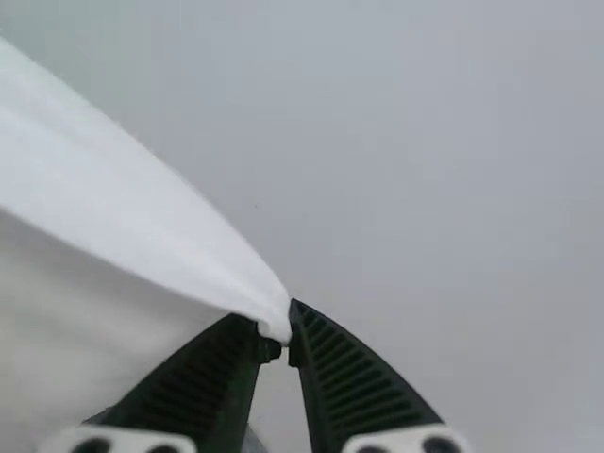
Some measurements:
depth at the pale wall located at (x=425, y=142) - 0.32 m
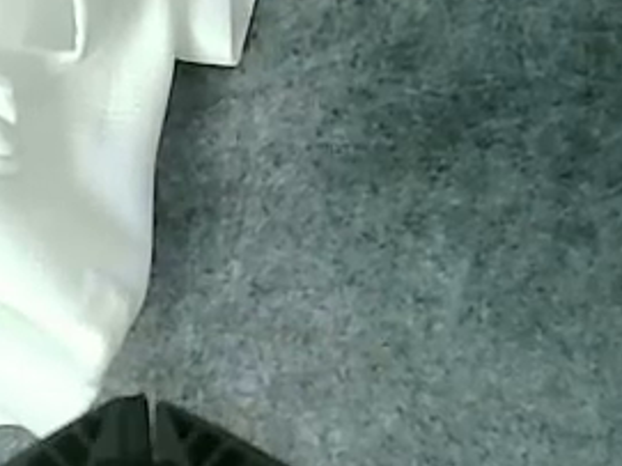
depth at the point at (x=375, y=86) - 0.19 m
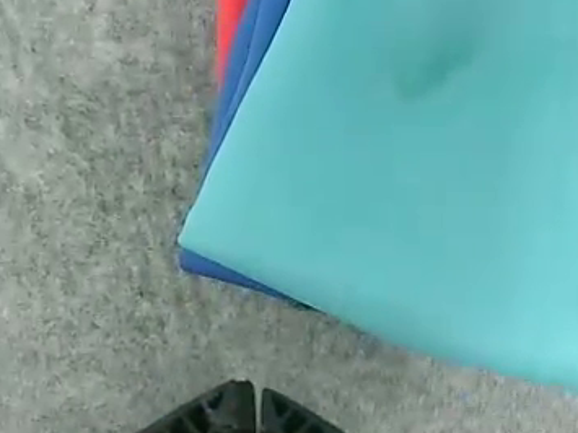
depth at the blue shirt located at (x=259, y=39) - 0.23 m
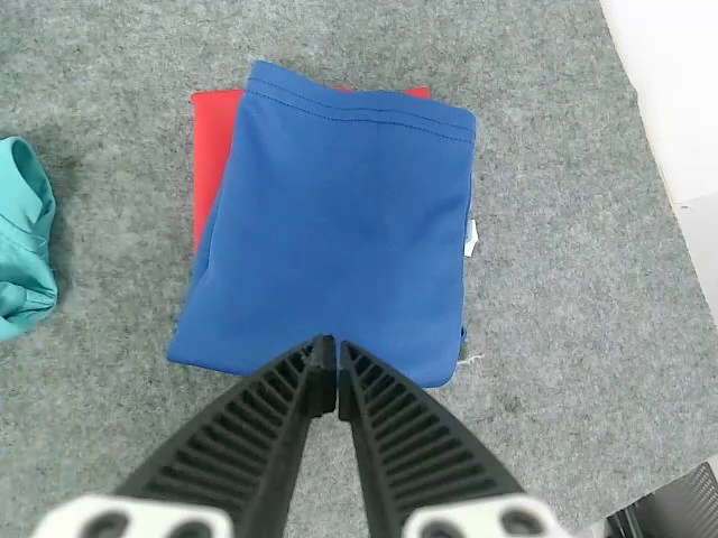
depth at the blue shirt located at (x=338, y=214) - 0.27 m
